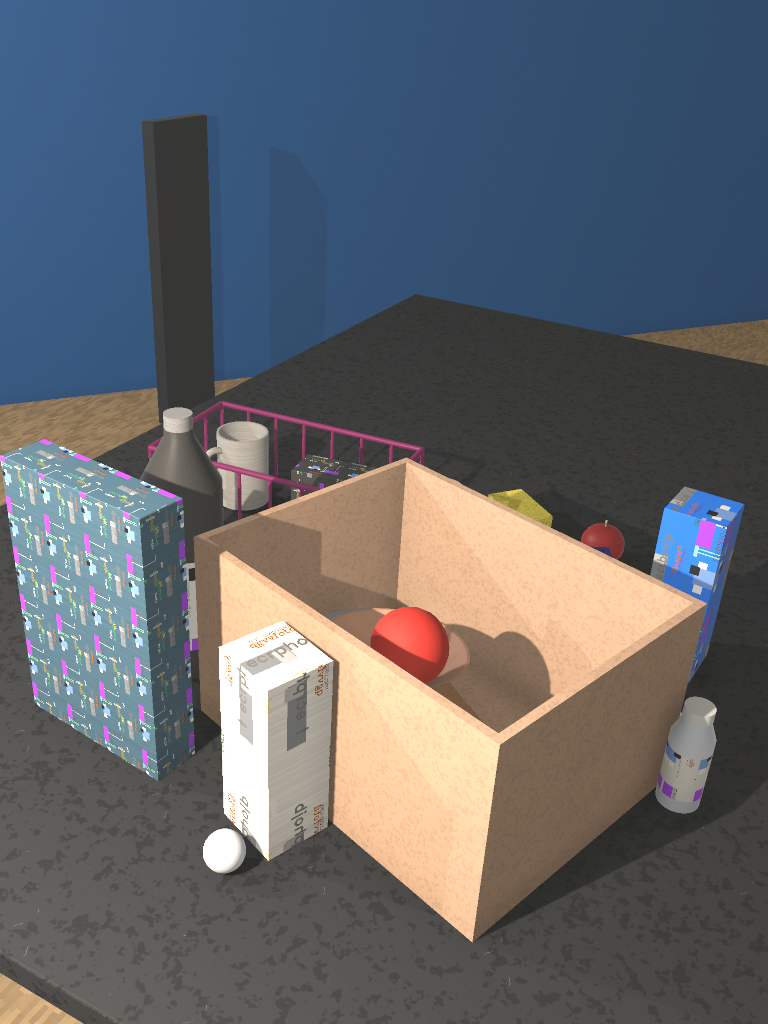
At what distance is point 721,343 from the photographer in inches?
178.69

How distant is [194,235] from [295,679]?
2.695m

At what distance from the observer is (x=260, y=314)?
12.374 ft

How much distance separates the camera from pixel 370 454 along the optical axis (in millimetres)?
1712

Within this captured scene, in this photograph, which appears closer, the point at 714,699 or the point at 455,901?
the point at 455,901

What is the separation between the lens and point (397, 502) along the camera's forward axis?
1200mm

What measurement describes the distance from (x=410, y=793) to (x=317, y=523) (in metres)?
0.352

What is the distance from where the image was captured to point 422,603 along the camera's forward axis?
4.066 feet

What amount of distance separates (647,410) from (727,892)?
3.864 feet

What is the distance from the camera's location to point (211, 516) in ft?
3.529

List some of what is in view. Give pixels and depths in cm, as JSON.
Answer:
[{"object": "box", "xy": [275, 737], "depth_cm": 86.6}, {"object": "bottle", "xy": [687, 757], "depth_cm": 97.9}]

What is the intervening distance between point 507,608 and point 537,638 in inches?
1.89

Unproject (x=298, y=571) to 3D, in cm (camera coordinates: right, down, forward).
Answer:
(-9.5, 6.6, 112.2)

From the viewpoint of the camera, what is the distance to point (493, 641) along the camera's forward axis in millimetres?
1166

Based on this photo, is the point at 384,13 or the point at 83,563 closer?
the point at 83,563

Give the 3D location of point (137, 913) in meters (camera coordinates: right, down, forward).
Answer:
(-0.213, 0.347, 0.872)

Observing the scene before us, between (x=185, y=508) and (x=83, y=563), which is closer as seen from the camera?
(x=83, y=563)

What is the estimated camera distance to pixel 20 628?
1.226m
